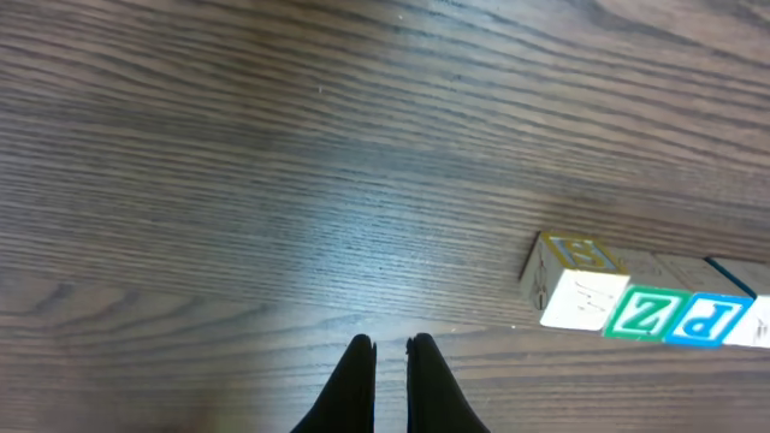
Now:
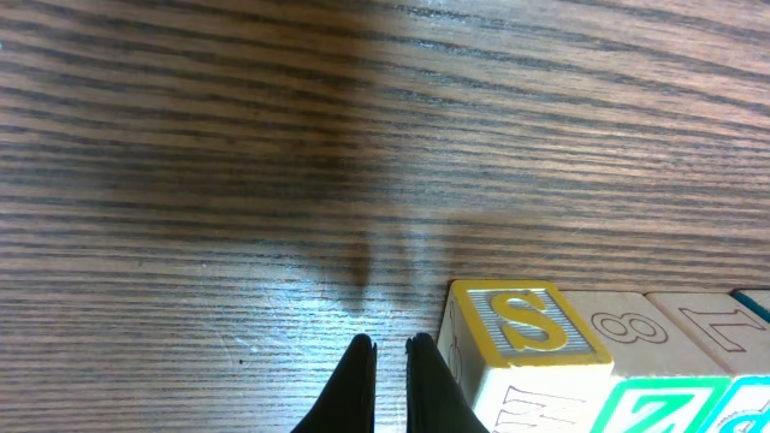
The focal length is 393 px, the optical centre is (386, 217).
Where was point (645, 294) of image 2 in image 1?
[652, 253]
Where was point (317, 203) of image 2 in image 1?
[467, 182]
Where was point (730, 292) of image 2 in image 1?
[705, 258]
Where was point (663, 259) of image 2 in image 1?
[664, 234]
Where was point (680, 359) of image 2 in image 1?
[665, 287]
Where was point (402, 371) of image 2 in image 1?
[492, 291]
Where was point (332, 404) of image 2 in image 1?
on the gripper
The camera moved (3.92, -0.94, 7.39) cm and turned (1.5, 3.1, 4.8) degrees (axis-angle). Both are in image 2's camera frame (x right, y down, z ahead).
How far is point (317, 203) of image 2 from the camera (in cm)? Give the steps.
In image 1: (467, 182)
Lens distortion: small
Without the rotation = (467, 182) rotated by (-1.5, -3.1, -4.8) degrees = (442, 187)
Shift in x = 442 - 317 = 125 px
Pixels from centre = 442 - 386 = 56 px
Depth = (focal length * move right - pixels from centre * move ahead) / shift = (393 * 3.92 - 56 * 7.39) / 125 = (1540.56 - 413.84) / 125 = 1126.72 / 125 = 9.0 cm
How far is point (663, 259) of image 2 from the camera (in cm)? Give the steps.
In image 1: (664, 234)
Lens distortion: small
Without the rotation = (664, 234) rotated by (-1.5, -3.1, -4.8) degrees = (634, 222)
Shift in y = 222 - 259 = -37 px
Pixels from centre = 222 - 217 = 5 px
Depth = (focal length * move down - pixels from centre * move ahead) / shift = (393 * (-0.94) - 5 * 7.39) / (-37) = (-369.42 - 36.95) / (-37) = -406.37 / (-37) = 11.0 cm
